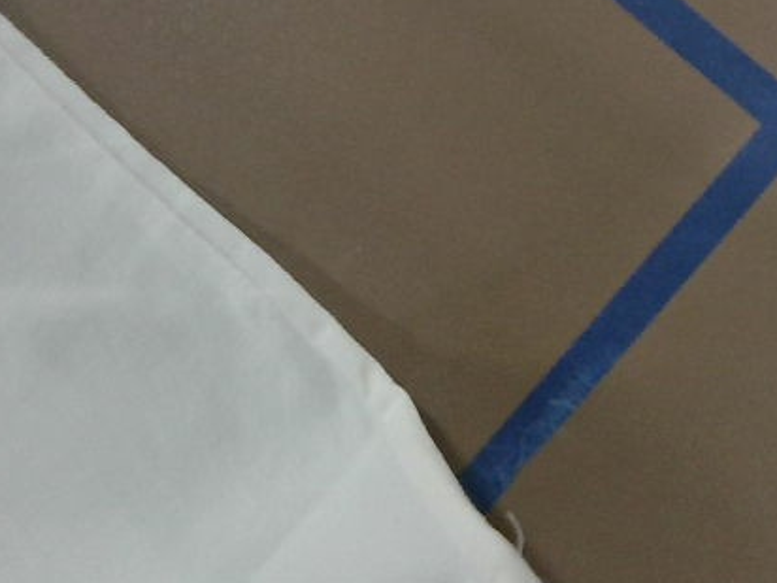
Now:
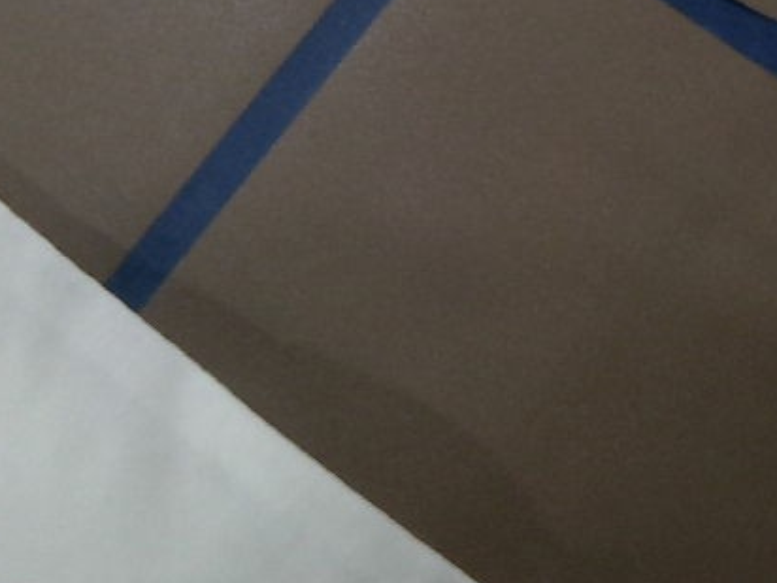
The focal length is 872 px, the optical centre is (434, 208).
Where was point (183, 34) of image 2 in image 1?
out of view
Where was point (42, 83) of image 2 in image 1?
out of view
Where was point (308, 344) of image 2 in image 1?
out of view
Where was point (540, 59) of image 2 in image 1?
out of view
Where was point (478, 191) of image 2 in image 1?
out of view
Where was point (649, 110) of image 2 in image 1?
out of view
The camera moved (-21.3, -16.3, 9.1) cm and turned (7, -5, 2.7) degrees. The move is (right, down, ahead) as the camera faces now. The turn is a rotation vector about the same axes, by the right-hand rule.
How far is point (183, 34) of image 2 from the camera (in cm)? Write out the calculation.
In image 1: out of view, so can't triangulate
Depth ≈ 19.0 cm
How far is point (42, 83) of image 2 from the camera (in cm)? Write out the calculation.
In image 1: out of view, so can't triangulate
Depth ≈ 19.3 cm
